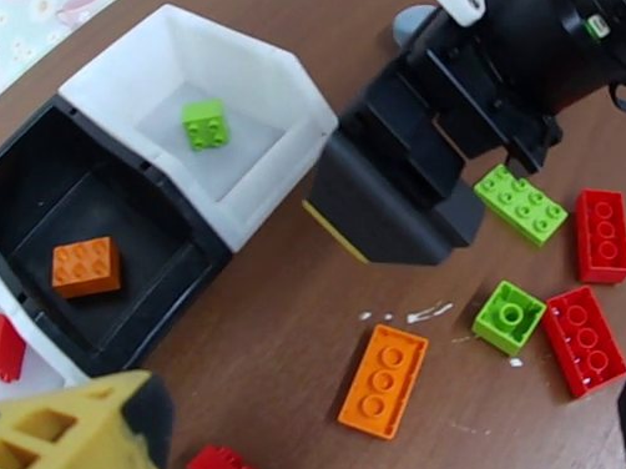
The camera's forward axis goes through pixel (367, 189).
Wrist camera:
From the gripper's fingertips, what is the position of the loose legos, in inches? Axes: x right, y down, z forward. (-0.1, 3.0, 7.6)
